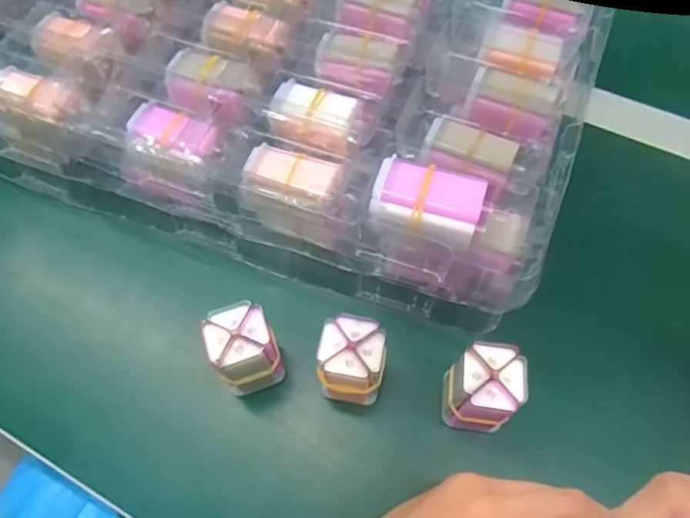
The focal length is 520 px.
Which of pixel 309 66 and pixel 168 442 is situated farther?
pixel 309 66

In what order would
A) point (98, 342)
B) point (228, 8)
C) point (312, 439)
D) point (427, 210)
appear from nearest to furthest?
point (427, 210)
point (312, 439)
point (98, 342)
point (228, 8)

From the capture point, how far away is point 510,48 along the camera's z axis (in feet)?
1.183

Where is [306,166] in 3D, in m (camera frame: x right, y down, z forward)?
(-0.023, -0.056, 0.311)

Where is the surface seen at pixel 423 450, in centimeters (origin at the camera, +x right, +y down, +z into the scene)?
(4.6, 11.2, 30.2)

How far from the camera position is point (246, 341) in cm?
27.8

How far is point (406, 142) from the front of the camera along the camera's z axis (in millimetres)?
319

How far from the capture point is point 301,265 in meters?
0.349

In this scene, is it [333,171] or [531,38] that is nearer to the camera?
[333,171]

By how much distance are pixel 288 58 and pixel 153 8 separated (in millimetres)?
125

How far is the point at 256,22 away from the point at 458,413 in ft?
0.972

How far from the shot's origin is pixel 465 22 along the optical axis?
0.364 m

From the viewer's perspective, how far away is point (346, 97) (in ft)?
1.093

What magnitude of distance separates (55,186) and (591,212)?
1.300 ft

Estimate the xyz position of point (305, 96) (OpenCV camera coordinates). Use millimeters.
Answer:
(-26, -106, 338)

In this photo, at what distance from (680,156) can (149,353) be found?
409mm

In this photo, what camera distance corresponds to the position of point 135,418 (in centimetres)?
31.9

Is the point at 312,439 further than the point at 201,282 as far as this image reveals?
No

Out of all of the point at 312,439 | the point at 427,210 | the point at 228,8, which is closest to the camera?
the point at 427,210

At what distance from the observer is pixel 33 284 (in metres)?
0.376

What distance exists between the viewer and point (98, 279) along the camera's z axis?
14.42 inches

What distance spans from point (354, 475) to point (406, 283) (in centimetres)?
11.4
